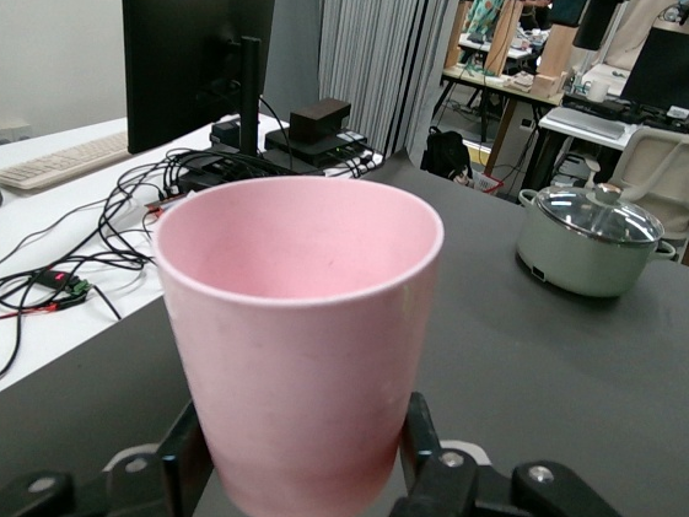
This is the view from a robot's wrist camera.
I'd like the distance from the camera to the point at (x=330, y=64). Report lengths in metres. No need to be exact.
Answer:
2.56 m
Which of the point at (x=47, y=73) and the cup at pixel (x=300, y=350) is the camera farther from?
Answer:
the point at (x=47, y=73)
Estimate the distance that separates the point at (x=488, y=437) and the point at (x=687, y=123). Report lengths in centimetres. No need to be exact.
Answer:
222 cm
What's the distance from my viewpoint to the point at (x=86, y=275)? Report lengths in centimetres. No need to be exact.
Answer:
77 cm
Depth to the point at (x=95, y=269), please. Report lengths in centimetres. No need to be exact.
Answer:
79 cm
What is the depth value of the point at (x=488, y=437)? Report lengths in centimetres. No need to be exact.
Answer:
62 cm
